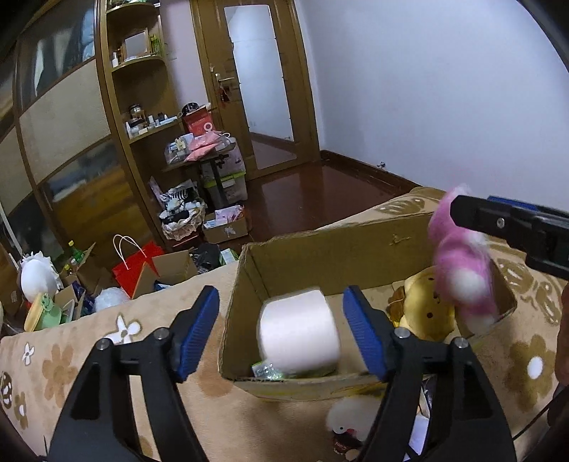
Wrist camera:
**Question:** the camera and pixel (148,288) more than 300 mm apart?
**Answer:** Yes.

**Question:** What distance separates the yellow plush at (427,313) from the red paper bag at (135,267)? Reply in plain English.
**Answer:** About 857 mm apart.

**Question:** Give me the depth of the yellow plush at (427,313). Reply in plain English.
**Answer:** The camera is 176 mm from the yellow plush at (427,313).

**Question:** Quick one: depth of the open cardboard box at (295,249)? Reply in plain English.
**Answer:** About 234 mm from the camera.

**Question:** Which object, the red paper bag at (135,267) or the laundry basket at (181,213), has more distance to the camera? Reply in plain English.
**Answer:** The laundry basket, by depth.

